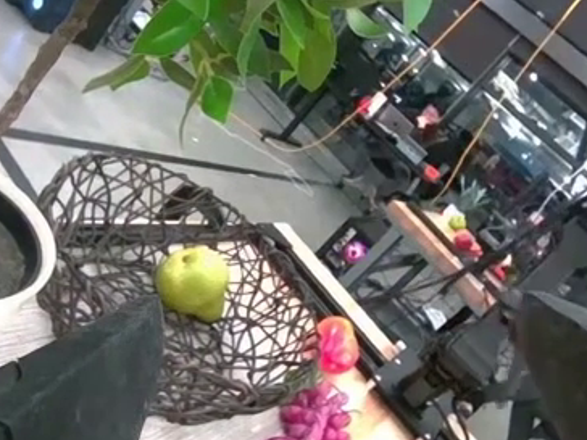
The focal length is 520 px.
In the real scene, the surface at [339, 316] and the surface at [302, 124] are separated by 3.8 metres, point to point.
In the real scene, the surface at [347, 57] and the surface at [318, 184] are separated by 1.1 metres, point to point.
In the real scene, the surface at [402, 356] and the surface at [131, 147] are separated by 2.0 metres, point to point.
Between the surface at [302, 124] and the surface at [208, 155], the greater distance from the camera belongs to the surface at [302, 124].
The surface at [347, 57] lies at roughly 4.3 metres from the camera.
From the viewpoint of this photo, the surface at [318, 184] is 4.2 metres away.
